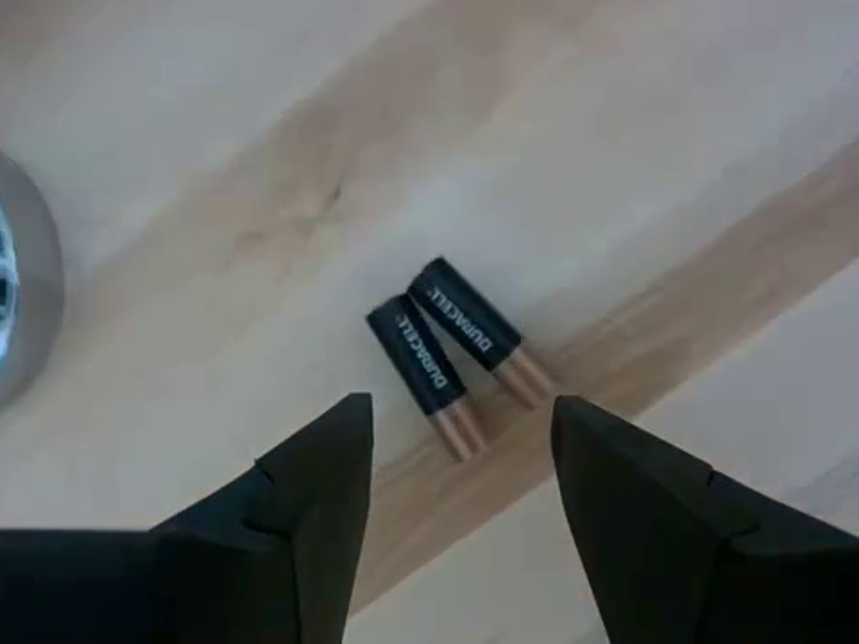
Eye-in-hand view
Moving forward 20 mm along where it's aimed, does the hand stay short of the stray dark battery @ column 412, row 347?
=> Yes.
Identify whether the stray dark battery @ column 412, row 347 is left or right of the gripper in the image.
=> Horizontally, the stray dark battery @ column 412, row 347 is offset from the gripper to the left.
